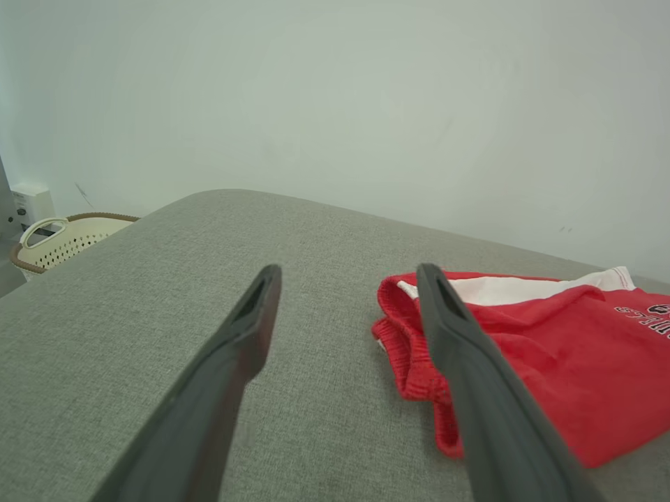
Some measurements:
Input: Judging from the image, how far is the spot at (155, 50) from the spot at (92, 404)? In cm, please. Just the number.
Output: 60.7
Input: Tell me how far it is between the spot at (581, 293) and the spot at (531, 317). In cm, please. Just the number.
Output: 6.8
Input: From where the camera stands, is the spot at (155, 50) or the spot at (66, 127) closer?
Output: spot at (155, 50)
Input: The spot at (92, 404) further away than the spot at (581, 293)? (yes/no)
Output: No
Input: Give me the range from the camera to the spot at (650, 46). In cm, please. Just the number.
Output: 43.3
